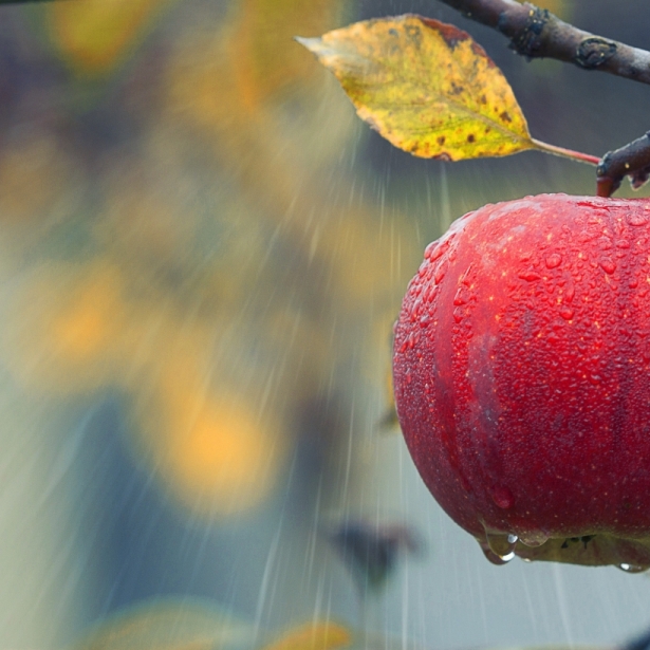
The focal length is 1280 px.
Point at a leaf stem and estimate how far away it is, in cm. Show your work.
Location: (565, 152)
Opposite edges: (531, 141), (599, 162)
Span in the image = √((599 − 531)² + (162 − 141)²) = 71 px
Real span ≈ 1.4 cm
Distance = focal length × real span ÷ span in the image = 1280 × 1.4 ÷ 71 = 25.2 cm
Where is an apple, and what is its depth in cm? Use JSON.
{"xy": [599, 374], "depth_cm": 23.3}
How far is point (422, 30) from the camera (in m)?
0.26
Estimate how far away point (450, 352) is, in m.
0.24
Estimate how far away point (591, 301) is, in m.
0.23
